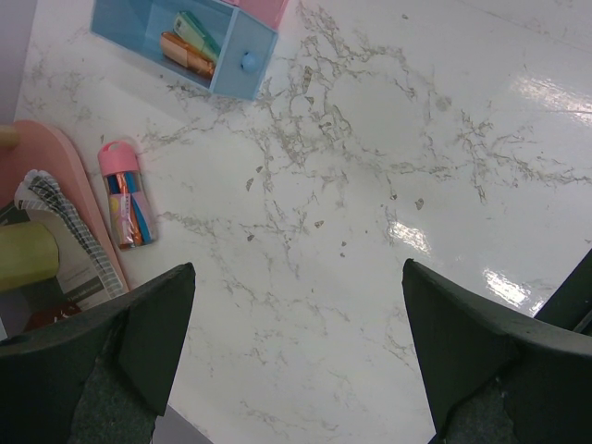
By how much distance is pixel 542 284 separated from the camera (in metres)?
0.319

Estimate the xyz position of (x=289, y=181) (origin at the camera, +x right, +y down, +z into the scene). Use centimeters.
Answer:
(-1.3, -4.5, 39.1)

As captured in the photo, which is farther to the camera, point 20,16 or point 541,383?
point 20,16

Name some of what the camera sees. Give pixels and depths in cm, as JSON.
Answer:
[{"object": "pink stubby cylinder", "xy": [128, 194], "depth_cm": 43.3}]

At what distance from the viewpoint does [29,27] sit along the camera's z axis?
492mm

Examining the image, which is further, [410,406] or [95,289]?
[95,289]

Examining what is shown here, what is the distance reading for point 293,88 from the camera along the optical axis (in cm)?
37.3

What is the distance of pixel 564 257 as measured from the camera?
0.310 metres

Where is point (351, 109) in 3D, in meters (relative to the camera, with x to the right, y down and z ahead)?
(0.050, -0.112, 0.355)

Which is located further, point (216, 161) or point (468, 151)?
point (216, 161)

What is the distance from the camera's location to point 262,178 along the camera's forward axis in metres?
0.402

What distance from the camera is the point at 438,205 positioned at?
341 mm

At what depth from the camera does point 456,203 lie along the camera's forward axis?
0.334 meters

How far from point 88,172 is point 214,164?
0.676 ft

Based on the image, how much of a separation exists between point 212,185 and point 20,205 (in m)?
0.238

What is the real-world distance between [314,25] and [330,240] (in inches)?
8.53

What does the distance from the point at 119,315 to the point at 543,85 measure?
0.348 metres

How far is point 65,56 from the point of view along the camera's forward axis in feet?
1.574
